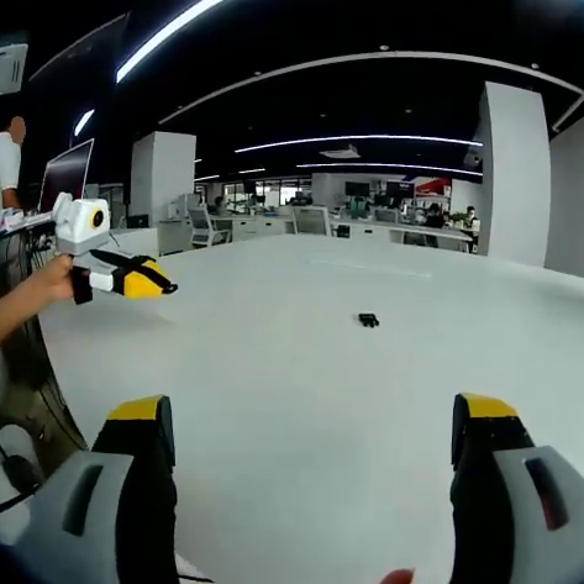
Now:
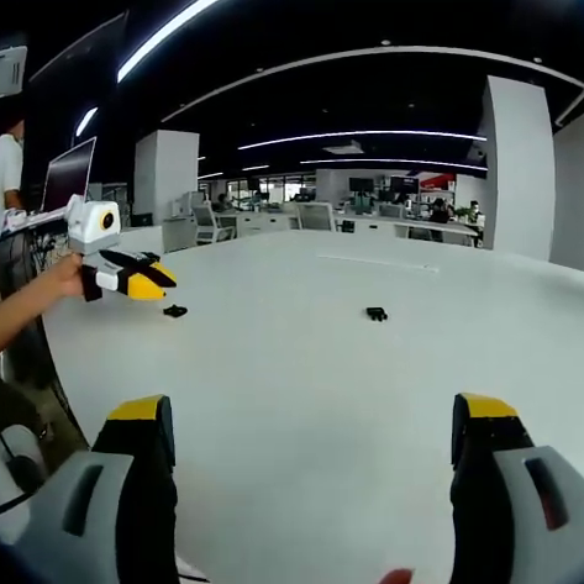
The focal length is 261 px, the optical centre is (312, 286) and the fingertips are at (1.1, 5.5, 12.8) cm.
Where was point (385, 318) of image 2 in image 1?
[376, 324]
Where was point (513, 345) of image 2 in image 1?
[502, 354]
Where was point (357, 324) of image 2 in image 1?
[349, 329]
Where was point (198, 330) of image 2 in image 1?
[194, 332]
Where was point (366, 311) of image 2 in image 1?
[358, 317]
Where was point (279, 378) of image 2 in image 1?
[270, 384]
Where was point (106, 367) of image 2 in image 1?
[102, 372]
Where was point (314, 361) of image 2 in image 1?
[305, 367]
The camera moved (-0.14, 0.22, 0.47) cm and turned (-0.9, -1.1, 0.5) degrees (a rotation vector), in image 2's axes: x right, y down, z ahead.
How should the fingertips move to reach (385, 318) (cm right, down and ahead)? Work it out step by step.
Match in image 1: (376, 324)
Lens distortion: small
Without the rotation = (376, 324) rotated by (0.9, 1.1, -0.5) degrees = (382, 319)
Parallax in x = 382 - 385 = -3 px, too small to triangulate
Estimated depth ≈ 30.6 cm
Right of the camera ≈ 8.8 cm
Down from the camera ≈ 3.8 cm
Offset = (right, down, depth) - fingertips = (8.8, 3.8, 30.6) - (1.1, 5.5, 12.8) = (7.7, -1.7, 17.8) cm
If I closed now, would that point be between the fingertips? no
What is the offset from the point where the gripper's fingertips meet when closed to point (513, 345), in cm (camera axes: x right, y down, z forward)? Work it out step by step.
Match in image 1: (502, 354)
Lens distortion: too large to triangulate
Estimated depth ≈ 23.0 cm
Right of the camera ≈ 23.1 cm
Down from the camera ≈ 6.7 cm
Offset = (right, down, depth) - fingertips = (23.1, 6.7, 23.0) - (1.1, 5.5, 12.8) = (22.0, 1.2, 10.2) cm
If I closed now, would that point be between the fingertips? no
